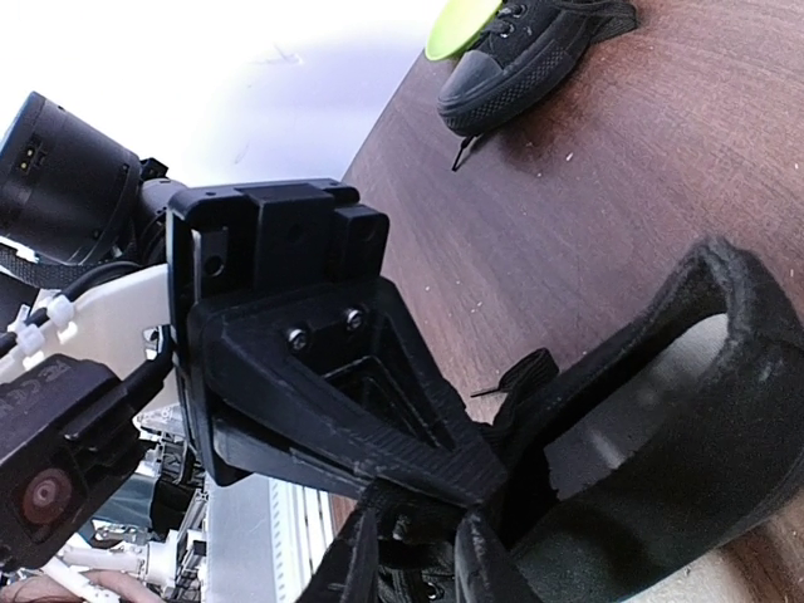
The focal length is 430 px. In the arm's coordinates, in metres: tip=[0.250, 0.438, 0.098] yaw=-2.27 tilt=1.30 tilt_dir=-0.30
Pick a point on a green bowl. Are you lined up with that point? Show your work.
Green bowl: pixel (465, 25)
Spot straight below the gripper: (415, 527)
Error right in the image ≈ 0.027 m
Error up in the image ≈ 0.441 m
Image right, in the arm's axes = (cos(yaw), sin(yaw)) = (cos(-2.27), sin(-2.27)) = (-0.644, -0.765)
Image up, in the arm's axes = (-sin(yaw), cos(yaw)) = (0.765, -0.644)
Move = error right × image right + error up × image up = 0.027 × (-0.644, -0.765) + 0.441 × (0.765, -0.644) = (0.320, -0.305) m
New position = tip + move = (0.250, 0.438) + (0.320, -0.305) = (0.570, 0.133) m
Length of the move = √(0.320² + (-0.305)²) = 0.442 m
Lined up (within 0.02 m)? 0.442 ≥ 0.02, so no
